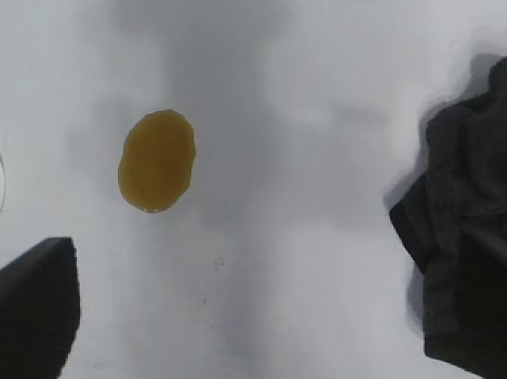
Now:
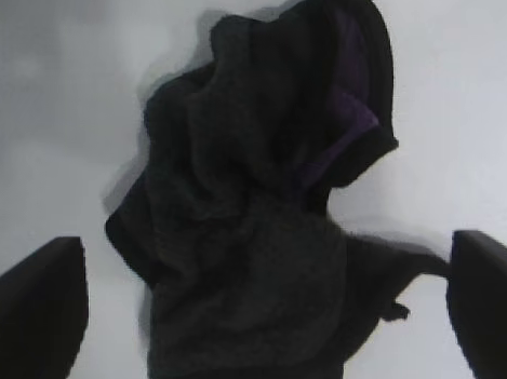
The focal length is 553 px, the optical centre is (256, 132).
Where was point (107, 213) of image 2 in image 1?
[387, 207]
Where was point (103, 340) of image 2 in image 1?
[378, 307]
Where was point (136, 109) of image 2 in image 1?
[416, 128]
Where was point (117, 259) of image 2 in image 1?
[393, 244]
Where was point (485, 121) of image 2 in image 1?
out of view
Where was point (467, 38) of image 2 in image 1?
out of view
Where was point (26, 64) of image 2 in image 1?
[334, 92]
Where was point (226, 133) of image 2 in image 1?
[505, 146]
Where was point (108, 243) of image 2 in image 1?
[387, 231]
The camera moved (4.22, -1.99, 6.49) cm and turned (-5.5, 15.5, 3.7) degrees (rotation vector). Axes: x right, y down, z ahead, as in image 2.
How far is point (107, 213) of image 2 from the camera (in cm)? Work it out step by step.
Match in image 1: (387, 207)
Lens distortion: small
With the camera's turn undone = (387, 207) rotated by (5.5, -15.5, -3.7) degrees = (237, 148)
Parallax in x = 237 - 107 = 130 px
Pixels from centre = 237 - 256 = -19 px
Depth = (focal length · move right - pixels from centre · move ahead) / parallax = (553 · 4.22 - (-19) · 6.49) / 130 = (2333.66 - (-123.31)) / 130 = 2456.97 / 130 = 18.9 cm
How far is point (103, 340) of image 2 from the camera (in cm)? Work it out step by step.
Match in image 1: (378, 307)
Lens distortion: small
With the camera's turn undone = (378, 307) rotated by (5.5, -15.5, -3.7) degrees = (234, 243)
Parallax in x = 234 - 103 = 131 px
Pixels from centre = 234 - 256 = -22 px
Depth = (focal length · move right - pixels from centre · move ahead) / parallax = (553 · 4.22 - (-22) · 6.49) / 131 = (2333.66 - (-142.78)) / 131 = 2476.44 / 131 = 18.9 cm
